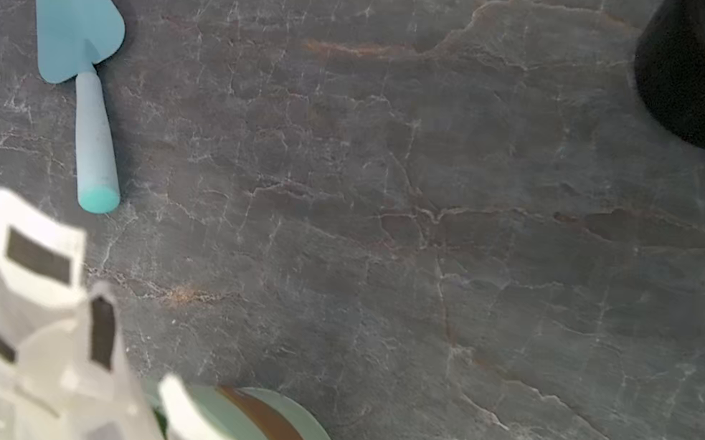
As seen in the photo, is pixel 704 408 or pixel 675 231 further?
pixel 675 231

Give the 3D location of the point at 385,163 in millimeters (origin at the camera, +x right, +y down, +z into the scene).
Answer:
(16, -28, 292)

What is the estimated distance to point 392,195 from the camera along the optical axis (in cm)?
28.5

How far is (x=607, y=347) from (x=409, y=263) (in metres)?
0.10

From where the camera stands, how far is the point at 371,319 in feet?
0.87

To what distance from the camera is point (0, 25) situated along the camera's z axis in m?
0.36

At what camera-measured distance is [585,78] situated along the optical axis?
0.973ft

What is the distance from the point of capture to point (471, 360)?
0.26 meters

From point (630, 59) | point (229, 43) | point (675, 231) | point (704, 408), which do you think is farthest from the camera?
point (229, 43)

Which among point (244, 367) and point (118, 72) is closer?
point (244, 367)

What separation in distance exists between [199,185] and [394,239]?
12.4 cm

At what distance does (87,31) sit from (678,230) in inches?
14.57

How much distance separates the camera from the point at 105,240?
0.29 m

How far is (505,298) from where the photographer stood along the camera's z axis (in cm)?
26.4

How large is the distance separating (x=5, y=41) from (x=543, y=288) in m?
0.42

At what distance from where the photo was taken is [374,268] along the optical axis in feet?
0.90

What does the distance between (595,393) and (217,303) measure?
192 mm

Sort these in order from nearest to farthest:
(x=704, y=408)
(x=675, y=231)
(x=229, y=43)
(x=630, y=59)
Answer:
(x=704, y=408) → (x=675, y=231) → (x=630, y=59) → (x=229, y=43)

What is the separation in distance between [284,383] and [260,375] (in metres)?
0.01

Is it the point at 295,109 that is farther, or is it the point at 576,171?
the point at 295,109

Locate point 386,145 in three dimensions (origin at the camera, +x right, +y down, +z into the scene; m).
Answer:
(0.016, -0.038, 0.295)

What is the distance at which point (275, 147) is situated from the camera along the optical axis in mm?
302

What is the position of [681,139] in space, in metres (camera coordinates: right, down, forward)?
(0.151, -0.033, 0.282)
